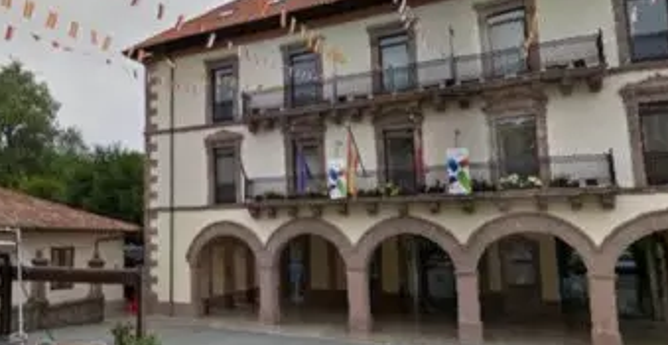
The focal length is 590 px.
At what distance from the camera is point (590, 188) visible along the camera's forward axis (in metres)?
13.8

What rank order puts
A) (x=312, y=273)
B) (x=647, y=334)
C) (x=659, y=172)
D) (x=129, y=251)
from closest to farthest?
(x=659, y=172), (x=647, y=334), (x=312, y=273), (x=129, y=251)

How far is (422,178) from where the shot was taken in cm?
1558

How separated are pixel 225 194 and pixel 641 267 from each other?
13.0 meters

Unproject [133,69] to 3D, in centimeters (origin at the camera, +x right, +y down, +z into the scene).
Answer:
(-652, -331, 1831)

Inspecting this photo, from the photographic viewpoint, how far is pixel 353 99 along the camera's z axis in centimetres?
1628

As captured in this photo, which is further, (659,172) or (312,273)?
(312,273)

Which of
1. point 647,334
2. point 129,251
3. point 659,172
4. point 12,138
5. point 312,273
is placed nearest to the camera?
point 659,172

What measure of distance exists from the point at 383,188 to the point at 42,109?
95.5 ft

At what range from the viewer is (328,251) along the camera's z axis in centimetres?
2176

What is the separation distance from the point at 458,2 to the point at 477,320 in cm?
775

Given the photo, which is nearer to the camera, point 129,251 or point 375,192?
point 375,192

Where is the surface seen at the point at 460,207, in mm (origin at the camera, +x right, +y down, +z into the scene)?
(2872, 792, 15137)

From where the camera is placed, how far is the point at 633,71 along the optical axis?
46.5 ft

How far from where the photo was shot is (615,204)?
1403cm

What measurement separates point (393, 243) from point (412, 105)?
6.53 meters

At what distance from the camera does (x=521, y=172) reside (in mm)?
15156

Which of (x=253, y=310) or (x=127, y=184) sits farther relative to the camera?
(x=127, y=184)

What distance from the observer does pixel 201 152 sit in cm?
1829

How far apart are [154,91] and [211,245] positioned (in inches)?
215

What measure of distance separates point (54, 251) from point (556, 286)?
50.5ft

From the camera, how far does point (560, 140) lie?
14638 mm

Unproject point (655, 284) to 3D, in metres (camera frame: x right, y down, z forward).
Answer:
(9.19, 3.19, 20.05)
